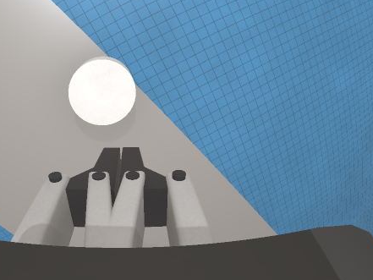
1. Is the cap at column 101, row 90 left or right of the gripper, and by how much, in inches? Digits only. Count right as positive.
-0.8
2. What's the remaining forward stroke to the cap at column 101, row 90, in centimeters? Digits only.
8.9
